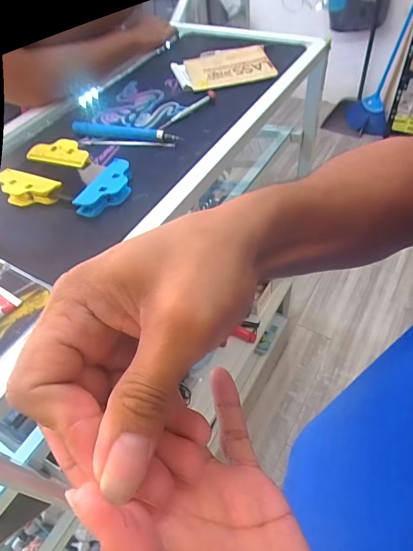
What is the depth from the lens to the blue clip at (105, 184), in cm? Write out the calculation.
Edges: (128, 162), (78, 214)
True size across the line of sight ≈ 9.9 cm
Apparent size = √((128 - 78)² + (214 - 162)²) = 72 px
Focal length ≈ 370 px
Depth = focal length · true size / apparent size = 370 · 9.9 / 72 = 50.9 cm
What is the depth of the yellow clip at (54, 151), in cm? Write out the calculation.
Edges: (28, 151), (90, 162)
True size across the line of sight ≈ 9.6 cm
Apparent size = √((90 - 28)² + (162 - 151)²) = 63 px
Depth = focal length · true size / apparent size = 370 · 9.6 / 63 = 56.4 cm
